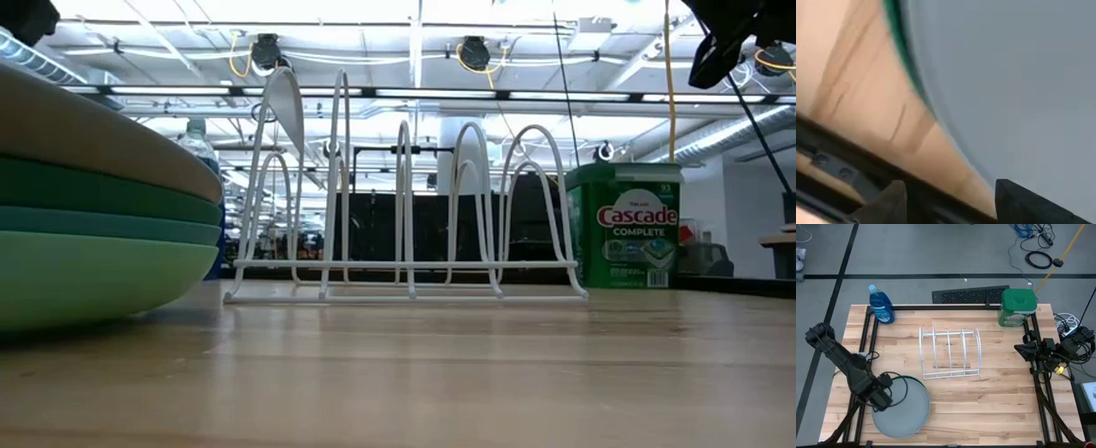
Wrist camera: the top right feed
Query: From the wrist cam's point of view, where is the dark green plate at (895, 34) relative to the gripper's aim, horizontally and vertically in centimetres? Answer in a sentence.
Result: Getting the TCP in line with the dark green plate at (895, 34) takes 2.9 cm left and 5.8 cm up.
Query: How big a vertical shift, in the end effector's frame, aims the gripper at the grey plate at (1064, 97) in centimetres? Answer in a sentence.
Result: The gripper's vertical error to the grey plate at (1064, 97), expressed in its own frame, is 2.1 cm up.
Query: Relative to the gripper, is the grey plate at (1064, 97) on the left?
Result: Nope
